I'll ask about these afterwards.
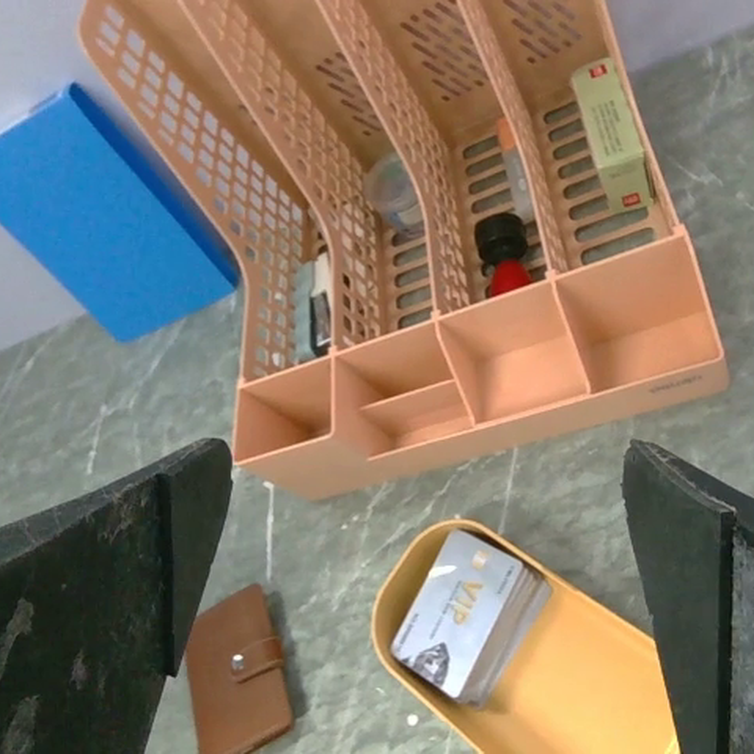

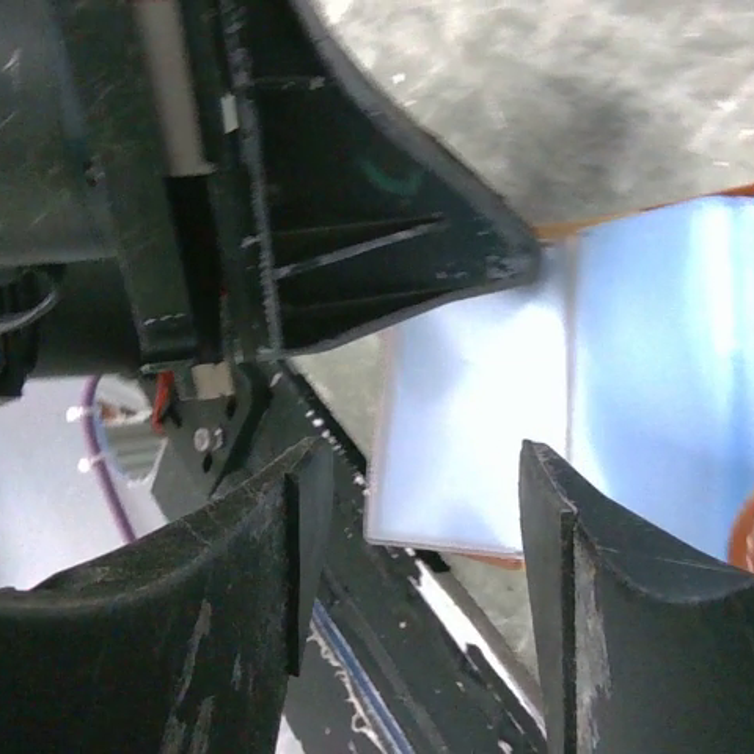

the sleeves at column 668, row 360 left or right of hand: Right
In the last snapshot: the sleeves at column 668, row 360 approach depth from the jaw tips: 0.8 inches
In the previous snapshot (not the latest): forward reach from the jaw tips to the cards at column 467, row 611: 2.8 inches
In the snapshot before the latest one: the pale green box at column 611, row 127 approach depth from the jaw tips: 15.0 inches
